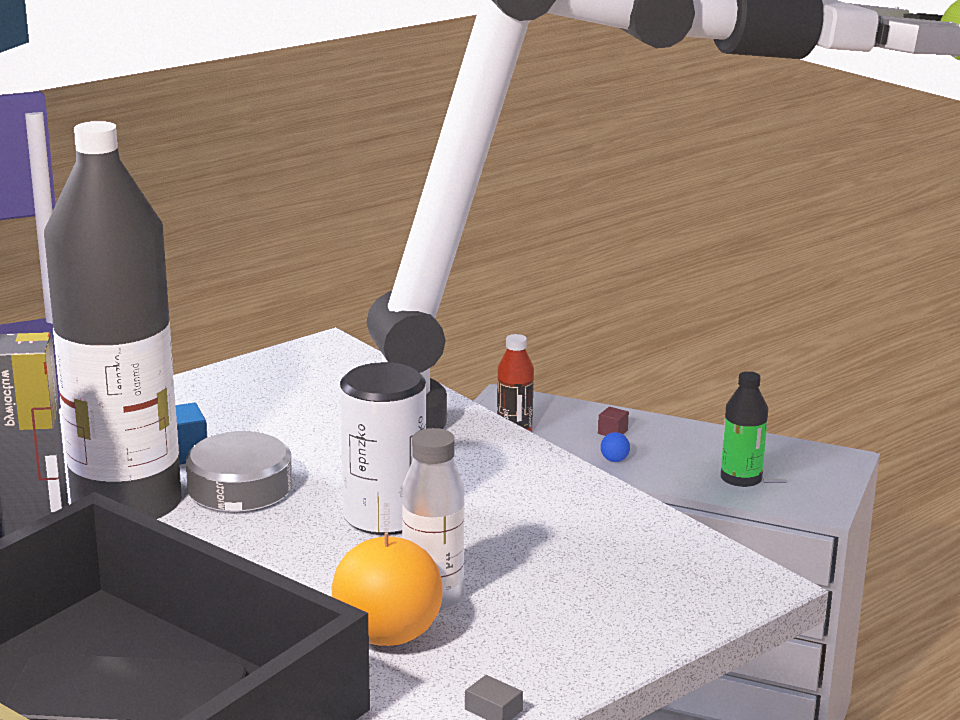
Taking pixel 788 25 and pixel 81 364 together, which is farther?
pixel 788 25

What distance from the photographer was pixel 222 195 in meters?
4.887

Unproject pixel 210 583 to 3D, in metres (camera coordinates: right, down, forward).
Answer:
(-0.184, 0.153, 1.157)

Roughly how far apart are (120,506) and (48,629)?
99 mm

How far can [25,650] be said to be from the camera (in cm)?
116.9

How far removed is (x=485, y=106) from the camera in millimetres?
1381

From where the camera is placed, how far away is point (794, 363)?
3.852m

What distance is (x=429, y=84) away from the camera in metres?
6.028

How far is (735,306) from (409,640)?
3081mm

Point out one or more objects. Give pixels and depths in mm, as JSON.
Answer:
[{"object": "can", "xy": [378, 442], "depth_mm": 1286}, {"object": "bottle", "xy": [436, 508], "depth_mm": 1194}]

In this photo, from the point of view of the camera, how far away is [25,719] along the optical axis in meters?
1.010

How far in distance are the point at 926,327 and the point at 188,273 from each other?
6.022 feet

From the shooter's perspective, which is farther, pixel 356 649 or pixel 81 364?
pixel 81 364

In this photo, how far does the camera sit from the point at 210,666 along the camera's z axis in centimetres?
114.0

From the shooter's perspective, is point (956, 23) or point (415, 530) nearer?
point (415, 530)

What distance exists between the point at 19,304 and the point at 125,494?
2.933 metres

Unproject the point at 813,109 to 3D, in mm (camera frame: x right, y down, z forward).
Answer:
(1138, -855, 5786)

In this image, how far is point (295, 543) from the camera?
1311mm
